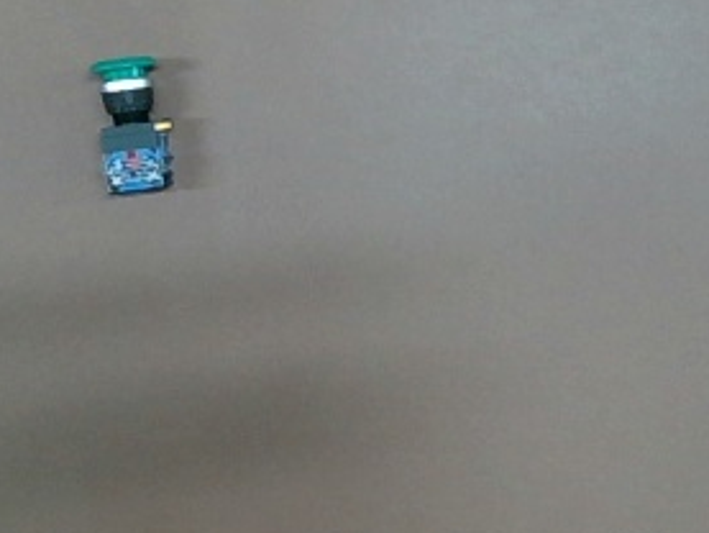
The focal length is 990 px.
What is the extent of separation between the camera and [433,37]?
58.7cm

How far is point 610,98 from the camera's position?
587 millimetres

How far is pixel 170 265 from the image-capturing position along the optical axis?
24.19 inches

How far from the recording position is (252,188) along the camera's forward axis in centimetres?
60.5

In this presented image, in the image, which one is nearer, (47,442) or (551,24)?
(551,24)

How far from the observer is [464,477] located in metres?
0.62

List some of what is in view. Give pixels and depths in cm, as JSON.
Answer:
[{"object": "green-capped button", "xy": [129, 124], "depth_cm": 57.6}]

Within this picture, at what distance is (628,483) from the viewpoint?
61.9 cm

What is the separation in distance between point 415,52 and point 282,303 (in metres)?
0.17

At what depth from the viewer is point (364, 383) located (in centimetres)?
61.9

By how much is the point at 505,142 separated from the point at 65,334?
0.30 m

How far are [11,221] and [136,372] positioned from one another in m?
0.12

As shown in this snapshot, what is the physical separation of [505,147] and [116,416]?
11.53 inches

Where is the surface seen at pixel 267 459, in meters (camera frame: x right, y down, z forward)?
(-0.054, 0.120, 0.629)

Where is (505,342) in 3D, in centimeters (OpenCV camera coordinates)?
(9.3, 4.6, 61.1)

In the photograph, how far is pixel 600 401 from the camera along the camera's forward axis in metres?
0.61

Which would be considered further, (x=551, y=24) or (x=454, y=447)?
(x=454, y=447)
